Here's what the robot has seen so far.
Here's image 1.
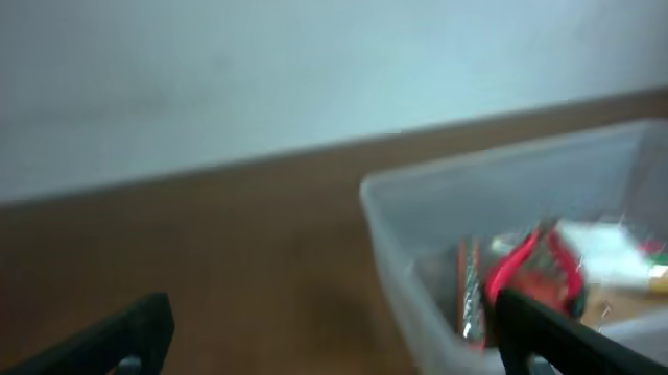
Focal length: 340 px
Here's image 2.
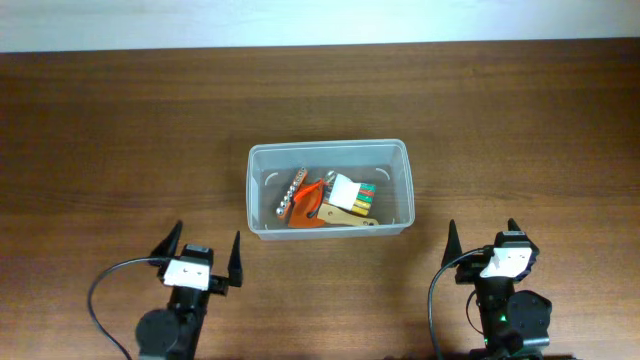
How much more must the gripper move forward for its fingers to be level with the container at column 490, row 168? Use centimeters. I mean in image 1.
22.3cm
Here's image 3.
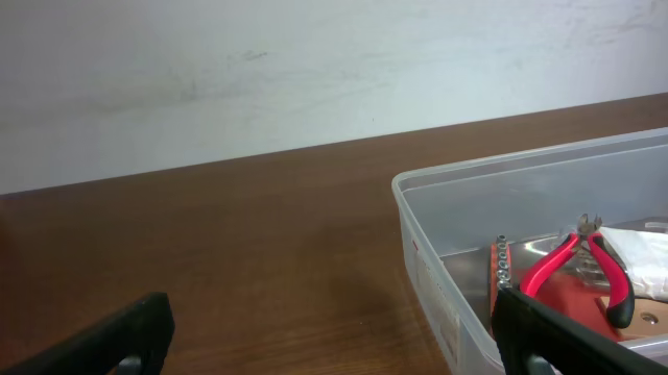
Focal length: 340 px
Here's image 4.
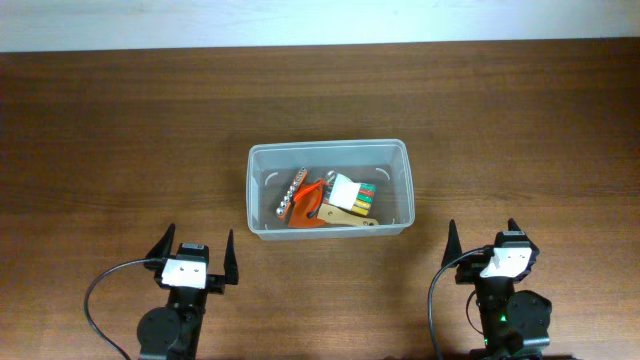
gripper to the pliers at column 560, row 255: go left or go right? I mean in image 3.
right
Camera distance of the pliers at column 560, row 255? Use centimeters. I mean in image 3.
27.8cm
